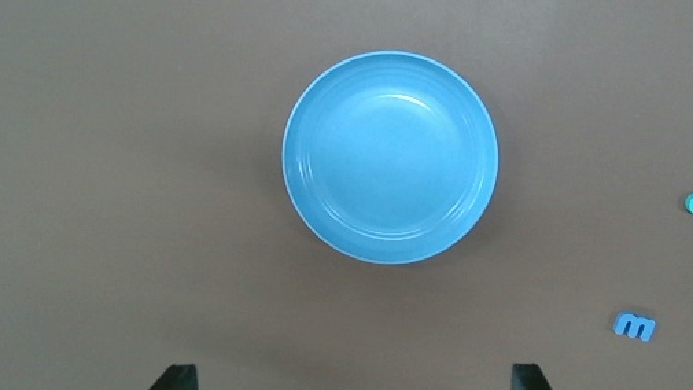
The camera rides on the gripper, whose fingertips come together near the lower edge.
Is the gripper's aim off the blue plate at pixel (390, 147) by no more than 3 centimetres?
No
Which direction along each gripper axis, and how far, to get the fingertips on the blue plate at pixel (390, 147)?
1.0 centimetres right, then 5.8 centimetres up, then 34.2 centimetres forward
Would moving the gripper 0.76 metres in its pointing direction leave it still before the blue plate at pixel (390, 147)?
No
